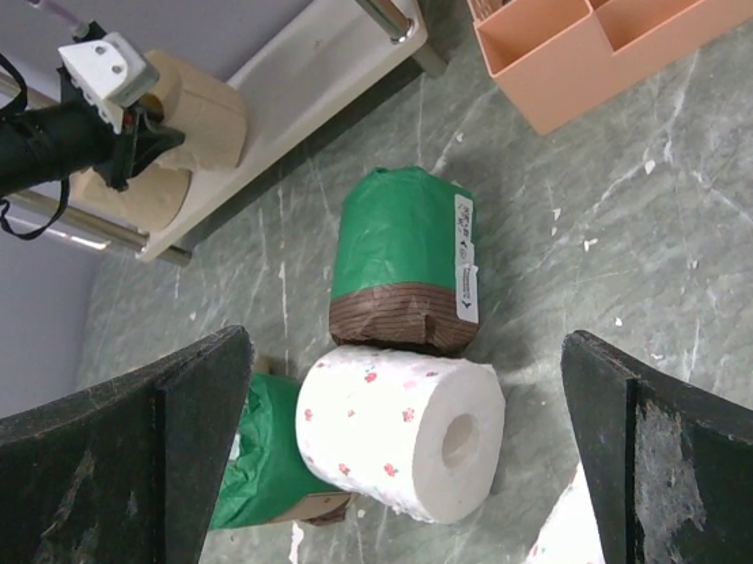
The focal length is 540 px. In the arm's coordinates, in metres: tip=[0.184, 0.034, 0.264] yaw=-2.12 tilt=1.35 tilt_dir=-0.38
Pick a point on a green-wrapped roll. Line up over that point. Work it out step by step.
Green-wrapped roll: pixel (405, 271)
Spot straight below the gripper: (661, 432)
Offset right in the picture ~ -0.133 m
Offset up in the picture ~ 0.111 m
Picture right, in the arm's axes = (cos(yaw), sin(yaw)) = (cos(-2.12), sin(-2.12)) = (-0.522, -0.853)
Picture up, in the arm's axes = (-sin(yaw), cos(yaw)) = (0.853, -0.522)
Move = offset right * picture right + offset up * picture up = -0.133 * (-0.522, -0.853) + 0.111 * (0.853, -0.522) = (0.164, 0.056) m
Goal = tip + move = (0.184, 0.034) + (0.164, 0.056) = (0.348, 0.090) m
Distance to move = sqrt(0.164**2 + 0.056**2) = 0.173 m
Lined up to begin with (within 0.02 m)? 0.173 >= 0.02, so no
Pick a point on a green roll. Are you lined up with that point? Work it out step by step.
Green roll: pixel (267, 481)
Spot straight below the gripper: (661, 432)
Offset right in the picture ~ -0.246 m
Offset up in the picture ~ -0.029 m
Picture right, in the arm's axes = (cos(yaw), sin(yaw)) = (cos(-2.12), sin(-2.12)) = (-0.522, -0.853)
Picture up, in the arm's axes = (-sin(yaw), cos(yaw)) = (0.853, -0.522)
Move = offset right * picture right + offset up * picture up = -0.246 * (-0.522, -0.853) + (-0.029) * (0.853, -0.522) = (0.104, 0.225) m
Goal = tip + move = (0.184, 0.034) + (0.104, 0.225) = (0.288, 0.259) m
Distance to move = sqrt(0.104**2 + 0.225**2) = 0.248 m
Lined up (within 0.02 m)? 0.248 >= 0.02, so no
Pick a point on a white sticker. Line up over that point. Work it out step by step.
White sticker: pixel (465, 272)
Spot straight below the gripper: (661, 432)
Offset right in the picture ~ -0.109 m
Offset up in the picture ~ 0.119 m
Picture right, in the arm's axes = (cos(yaw), sin(yaw)) = (cos(-2.12), sin(-2.12)) = (-0.522, -0.853)
Picture up, in the arm's axes = (-sin(yaw), cos(yaw)) = (0.853, -0.522)
Move = offset right * picture right + offset up * picture up = -0.109 * (-0.522, -0.853) + 0.119 * (0.853, -0.522) = (0.158, 0.031) m
Goal = tip + move = (0.184, 0.034) + (0.158, 0.031) = (0.342, 0.065) m
Distance to move = sqrt(0.158**2 + 0.031**2) = 0.161 m
Lined up to begin with (within 0.02 m)? 0.161 >= 0.02, so no
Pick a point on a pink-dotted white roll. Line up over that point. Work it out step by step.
Pink-dotted white roll: pixel (396, 427)
Spot straight below the gripper: (661, 432)
Offset right in the picture ~ -0.131 m
Offset up in the picture ~ 0.001 m
Picture right, in the arm's axes = (cos(yaw), sin(yaw)) = (cos(-2.12), sin(-2.12)) = (-0.522, -0.853)
Picture up, in the arm's axes = (-sin(yaw), cos(yaw)) = (0.853, -0.522)
Move = offset right * picture right + offset up * picture up = -0.131 * (-0.522, -0.853) + 0.001 * (0.853, -0.522) = (0.069, 0.111) m
Goal = tip + move = (0.184, 0.034) + (0.069, 0.111) = (0.253, 0.145) m
Distance to move = sqrt(0.069**2 + 0.111**2) = 0.131 m
Lined up to begin with (within 0.02 m)? 0.131 >= 0.02, so no
